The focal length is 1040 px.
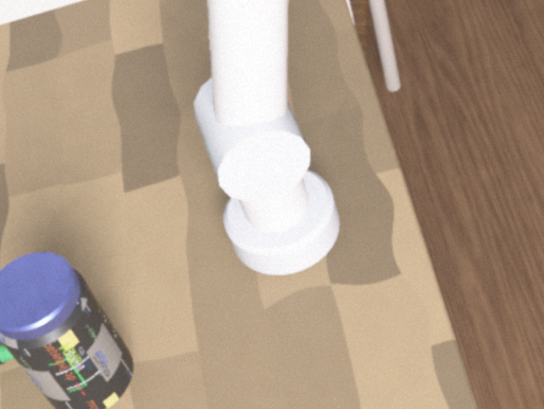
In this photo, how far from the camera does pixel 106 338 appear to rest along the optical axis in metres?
0.755

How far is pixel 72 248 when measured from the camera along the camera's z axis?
902 mm

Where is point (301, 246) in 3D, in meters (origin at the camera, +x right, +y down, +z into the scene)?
(0.023, 0.032, 0.806)

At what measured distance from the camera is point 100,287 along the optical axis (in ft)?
2.846

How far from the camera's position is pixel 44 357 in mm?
718

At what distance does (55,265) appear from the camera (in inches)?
28.53

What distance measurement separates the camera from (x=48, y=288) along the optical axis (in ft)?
2.339

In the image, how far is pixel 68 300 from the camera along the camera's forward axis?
70.6cm

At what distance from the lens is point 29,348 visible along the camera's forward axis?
709 millimetres

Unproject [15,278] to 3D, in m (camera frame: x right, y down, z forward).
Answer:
(-0.180, 0.052, 0.725)

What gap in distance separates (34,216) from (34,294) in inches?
9.29

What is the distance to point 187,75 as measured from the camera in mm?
1009

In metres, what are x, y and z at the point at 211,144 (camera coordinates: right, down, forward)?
(-0.043, -0.043, 0.745)
